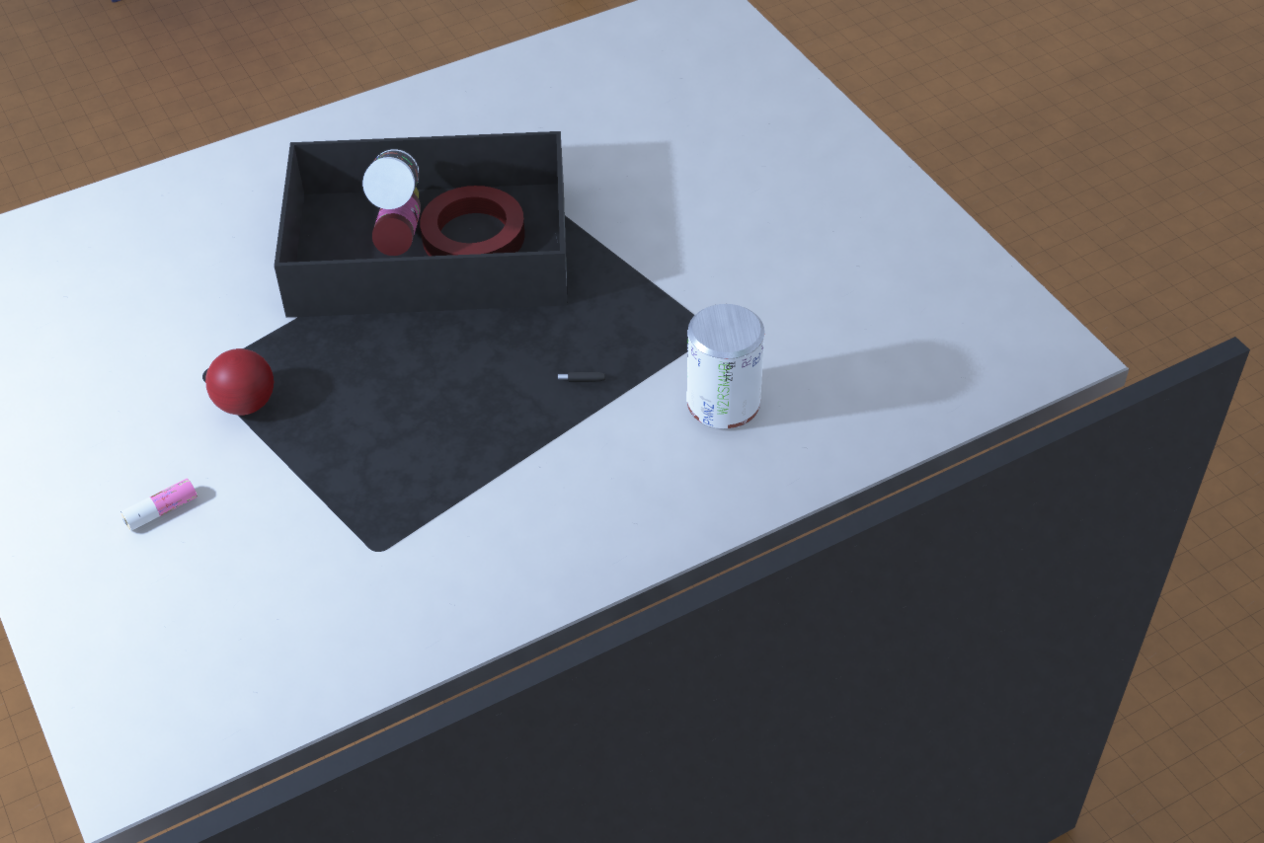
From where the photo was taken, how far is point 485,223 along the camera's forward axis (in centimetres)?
191.7

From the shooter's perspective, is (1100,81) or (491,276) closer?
(491,276)

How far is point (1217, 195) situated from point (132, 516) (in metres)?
2.197

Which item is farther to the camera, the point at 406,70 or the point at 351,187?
the point at 406,70

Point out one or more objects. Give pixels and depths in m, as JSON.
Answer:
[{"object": "bottle", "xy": [391, 179], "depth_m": 1.762}]

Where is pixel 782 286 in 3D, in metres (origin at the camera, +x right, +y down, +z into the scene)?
(0.162, -0.145, 1.849)

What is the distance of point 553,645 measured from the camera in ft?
5.147

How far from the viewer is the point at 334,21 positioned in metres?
3.512

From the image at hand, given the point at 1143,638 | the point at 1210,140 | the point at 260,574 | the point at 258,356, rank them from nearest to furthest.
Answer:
1. the point at 260,574
2. the point at 258,356
3. the point at 1143,638
4. the point at 1210,140

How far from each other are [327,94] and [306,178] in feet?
4.854

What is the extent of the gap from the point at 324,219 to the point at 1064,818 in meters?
1.214

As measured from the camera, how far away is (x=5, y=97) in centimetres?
336.0

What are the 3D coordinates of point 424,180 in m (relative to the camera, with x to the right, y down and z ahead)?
(-0.236, -0.274, 1.947)

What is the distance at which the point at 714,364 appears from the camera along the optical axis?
5.388ft

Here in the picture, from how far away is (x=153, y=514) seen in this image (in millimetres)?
1636

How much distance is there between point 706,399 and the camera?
1.683 metres

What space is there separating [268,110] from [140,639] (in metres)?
1.956

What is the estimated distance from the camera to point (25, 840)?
229.1 cm
